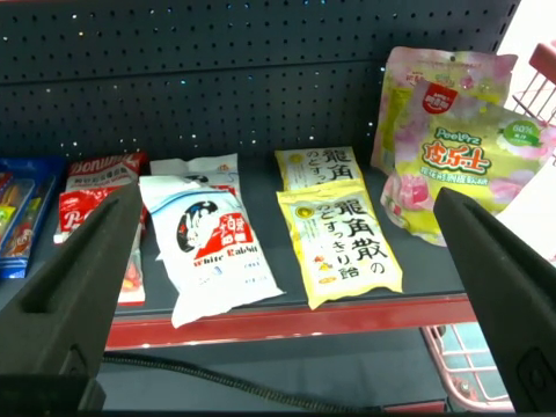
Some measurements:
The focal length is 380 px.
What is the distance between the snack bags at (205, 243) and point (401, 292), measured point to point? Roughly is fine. about 24 cm
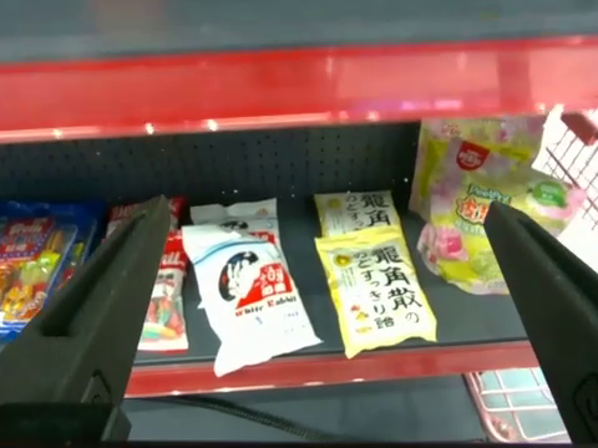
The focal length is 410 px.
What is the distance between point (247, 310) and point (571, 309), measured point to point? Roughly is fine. about 44 cm
